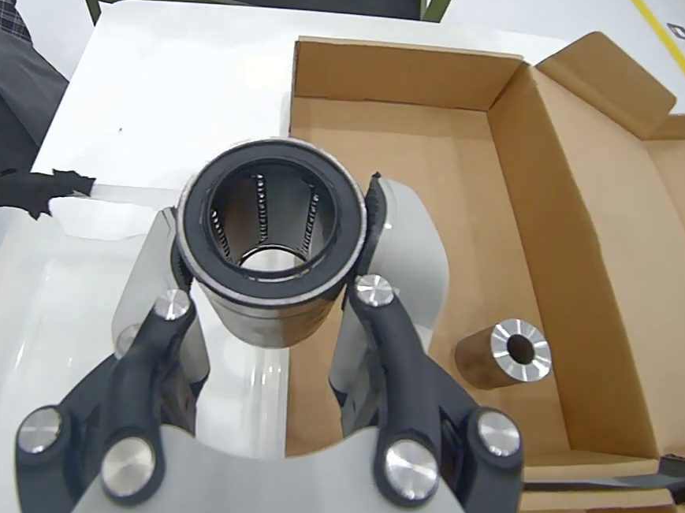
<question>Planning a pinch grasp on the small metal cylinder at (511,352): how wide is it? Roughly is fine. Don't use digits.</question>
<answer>four centimetres</answer>
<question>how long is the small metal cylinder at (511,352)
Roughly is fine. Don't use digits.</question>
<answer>six centimetres</answer>
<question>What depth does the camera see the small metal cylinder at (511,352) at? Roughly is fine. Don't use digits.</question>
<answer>twenty-four centimetres</answer>
